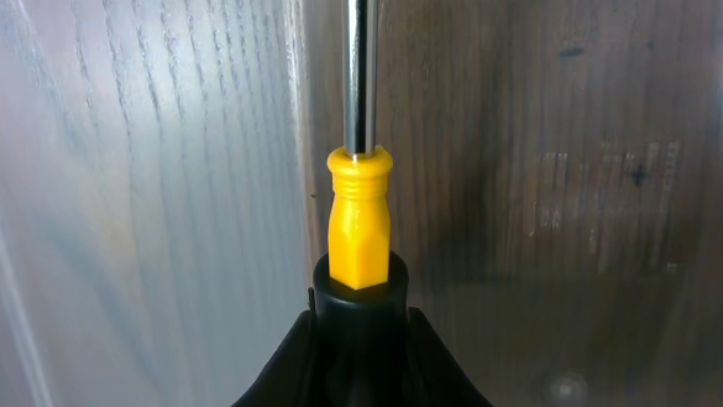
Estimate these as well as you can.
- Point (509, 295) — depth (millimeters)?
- 127 millimeters.
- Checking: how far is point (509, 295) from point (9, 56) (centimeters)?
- 17.4 centimeters.
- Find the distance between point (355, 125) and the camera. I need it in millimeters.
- 73 millimeters.
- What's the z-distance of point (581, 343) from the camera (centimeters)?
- 13.0 centimeters.
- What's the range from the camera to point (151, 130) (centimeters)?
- 12.5 centimeters.
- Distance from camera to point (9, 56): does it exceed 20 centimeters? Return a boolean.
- False
